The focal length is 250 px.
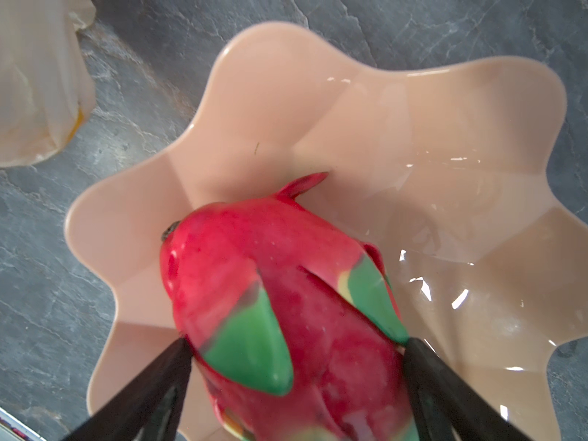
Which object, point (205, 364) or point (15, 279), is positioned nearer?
point (205, 364)

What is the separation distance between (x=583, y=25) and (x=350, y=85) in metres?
0.159

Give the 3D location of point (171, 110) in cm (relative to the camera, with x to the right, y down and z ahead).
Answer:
(-7.5, -6.4, 15.1)

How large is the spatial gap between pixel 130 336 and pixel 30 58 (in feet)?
0.396

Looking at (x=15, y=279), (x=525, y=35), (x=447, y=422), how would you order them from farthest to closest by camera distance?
(x=15, y=279)
(x=525, y=35)
(x=447, y=422)

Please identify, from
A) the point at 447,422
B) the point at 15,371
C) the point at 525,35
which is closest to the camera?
the point at 447,422

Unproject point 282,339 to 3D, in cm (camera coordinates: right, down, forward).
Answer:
(-0.3, 3.1, 7.0)

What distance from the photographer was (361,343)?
8.2cm

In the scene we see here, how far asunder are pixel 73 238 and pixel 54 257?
4.64 inches

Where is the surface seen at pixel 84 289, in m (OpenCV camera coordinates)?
(-0.158, 0.049, 0.189)

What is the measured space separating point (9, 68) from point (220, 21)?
0.097 metres

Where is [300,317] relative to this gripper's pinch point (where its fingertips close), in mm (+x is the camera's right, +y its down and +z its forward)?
(2, -19, -18)

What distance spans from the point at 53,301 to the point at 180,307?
18.5cm

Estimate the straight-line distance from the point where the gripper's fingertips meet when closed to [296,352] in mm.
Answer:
23

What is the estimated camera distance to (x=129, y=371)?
13.1cm

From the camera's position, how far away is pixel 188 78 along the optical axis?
0.146 meters

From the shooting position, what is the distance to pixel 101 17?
13.8 centimetres

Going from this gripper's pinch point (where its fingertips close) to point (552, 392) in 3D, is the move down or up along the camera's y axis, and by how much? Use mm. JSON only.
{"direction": "down", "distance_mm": 86}

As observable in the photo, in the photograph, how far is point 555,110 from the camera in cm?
8.4

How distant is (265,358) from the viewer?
6.9cm

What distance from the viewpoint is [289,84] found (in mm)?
88

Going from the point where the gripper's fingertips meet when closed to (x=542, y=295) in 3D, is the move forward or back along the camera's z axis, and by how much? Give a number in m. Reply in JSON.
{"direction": "forward", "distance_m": 0.024}

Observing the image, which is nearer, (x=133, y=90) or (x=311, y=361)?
(x=311, y=361)

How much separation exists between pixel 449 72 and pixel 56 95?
146 millimetres

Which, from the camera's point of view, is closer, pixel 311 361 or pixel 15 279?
pixel 311 361

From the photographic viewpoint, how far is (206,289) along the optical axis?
79mm

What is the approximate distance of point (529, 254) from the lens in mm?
118
